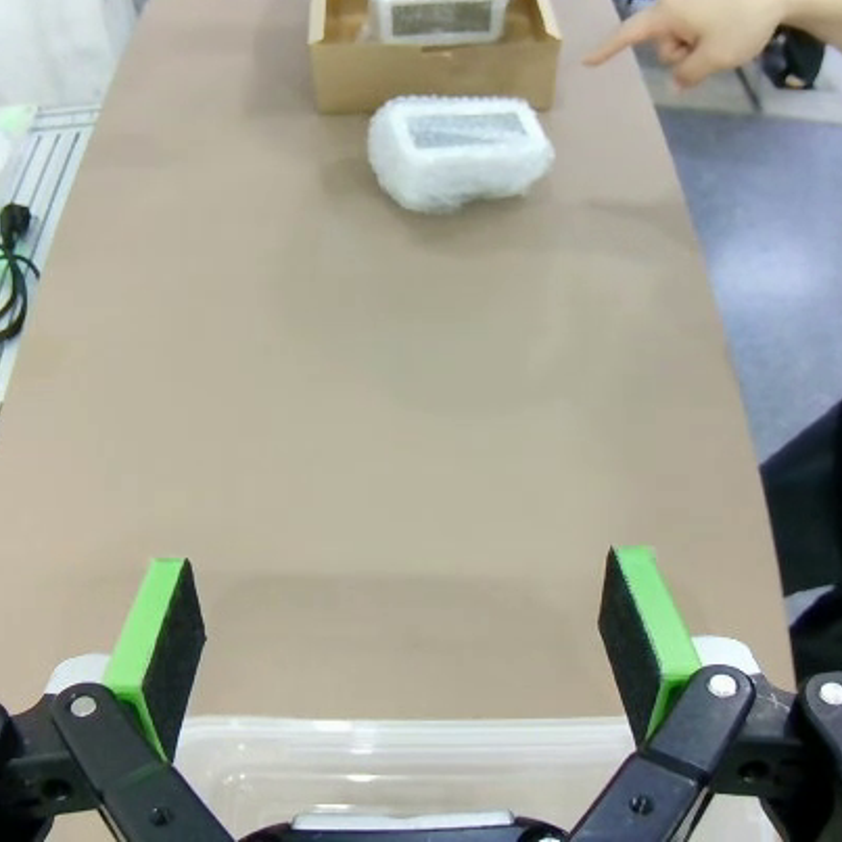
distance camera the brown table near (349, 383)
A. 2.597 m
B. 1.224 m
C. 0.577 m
C.
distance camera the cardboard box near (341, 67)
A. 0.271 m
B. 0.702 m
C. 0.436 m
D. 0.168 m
B.
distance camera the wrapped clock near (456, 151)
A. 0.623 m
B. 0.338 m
A.
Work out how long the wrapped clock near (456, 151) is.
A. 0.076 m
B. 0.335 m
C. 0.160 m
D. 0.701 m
C.
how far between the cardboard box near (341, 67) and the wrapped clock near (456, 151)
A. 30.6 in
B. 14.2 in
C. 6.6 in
C.
